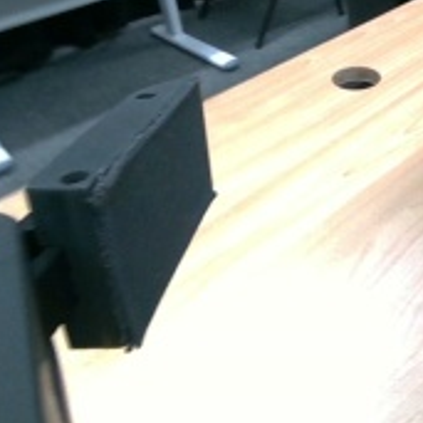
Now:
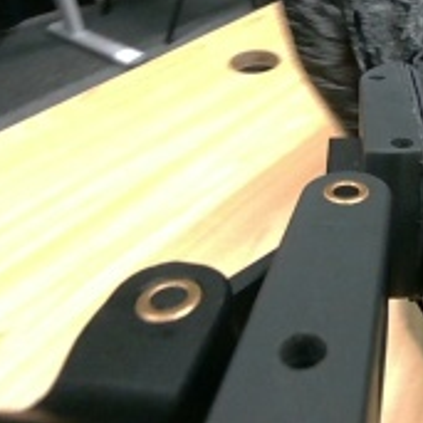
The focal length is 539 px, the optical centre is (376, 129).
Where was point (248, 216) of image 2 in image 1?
[354, 230]
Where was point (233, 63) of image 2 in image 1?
[335, 78]
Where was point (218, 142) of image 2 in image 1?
[324, 156]
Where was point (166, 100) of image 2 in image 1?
[275, 112]
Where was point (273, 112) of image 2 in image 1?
[374, 129]
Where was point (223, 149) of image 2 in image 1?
[329, 163]
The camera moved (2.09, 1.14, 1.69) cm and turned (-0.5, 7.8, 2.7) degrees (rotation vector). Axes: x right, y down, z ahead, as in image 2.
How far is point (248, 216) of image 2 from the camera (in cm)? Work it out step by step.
Match in image 1: (354, 230)
Lens distortion: small
With the camera's turn undone = (354, 230) rotated by (0.5, -7.8, -2.7) degrees = (285, 229)
Parallax in x = 285 - 248 = 37 px
Pixels from centre = 285 - 376 = -91 px
Depth = (focal length · move right - pixels from centre · move ahead) / parallax = (539 · 2.09 - (-91) · 1.69) / 37 = (1126.51 - (-153.79)) / 37 = 1280.3 / 37 = 34.6 cm
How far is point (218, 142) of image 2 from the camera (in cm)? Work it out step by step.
Match in image 1: (324, 156)
Lens distortion: small
With the camera's turn undone = (324, 156) rotated by (0.5, -7.8, -2.7) degrees = (250, 156)
Parallax in x = 250 - 218 = 32 px
Pixels from centre = 250 - 376 = -126 px
Depth = (focal length · move right - pixels from centre · move ahead) / parallax = (539 · 2.09 - (-126) · 1.69) / 32 = (1126.51 - (-212.94)) / 32 = 1339.45 / 32 = 41.9 cm
